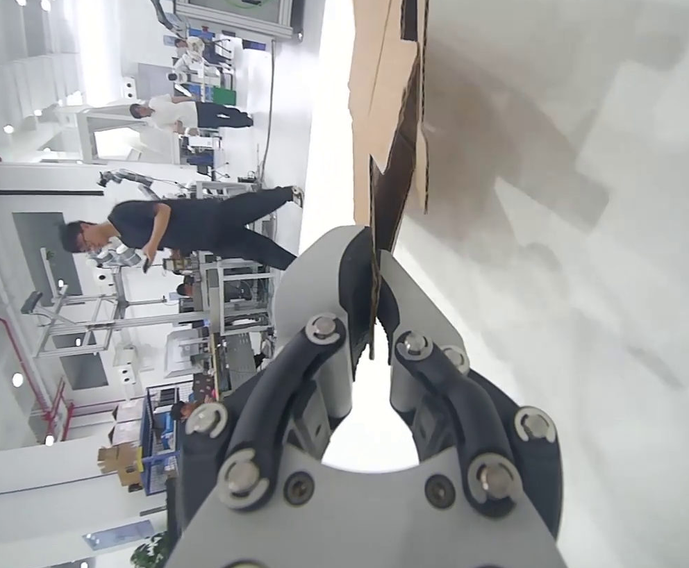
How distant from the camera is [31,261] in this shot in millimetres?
5326

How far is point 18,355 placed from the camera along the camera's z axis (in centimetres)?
483.6

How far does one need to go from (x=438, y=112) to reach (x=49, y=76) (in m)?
7.392

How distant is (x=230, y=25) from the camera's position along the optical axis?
2323mm

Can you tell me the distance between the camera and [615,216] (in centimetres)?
10.7

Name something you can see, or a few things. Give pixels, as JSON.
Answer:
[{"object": "flattened cardboard carton", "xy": [385, 62]}]

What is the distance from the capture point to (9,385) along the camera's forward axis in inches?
181.93

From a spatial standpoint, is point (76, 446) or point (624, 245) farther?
point (76, 446)

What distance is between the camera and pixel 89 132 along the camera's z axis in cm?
527.2

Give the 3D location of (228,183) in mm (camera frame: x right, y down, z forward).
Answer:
(-1509, -1307, 4328)

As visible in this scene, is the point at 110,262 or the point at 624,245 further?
the point at 110,262

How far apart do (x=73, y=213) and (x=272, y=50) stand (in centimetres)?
432.0

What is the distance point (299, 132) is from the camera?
269.0 cm

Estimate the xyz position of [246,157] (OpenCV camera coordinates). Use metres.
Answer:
(-1.562, -2.010, 5.253)

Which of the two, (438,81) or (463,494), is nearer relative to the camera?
(463,494)

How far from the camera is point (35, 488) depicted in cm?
403.6

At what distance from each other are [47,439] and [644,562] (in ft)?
24.137

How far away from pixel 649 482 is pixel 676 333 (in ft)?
0.177
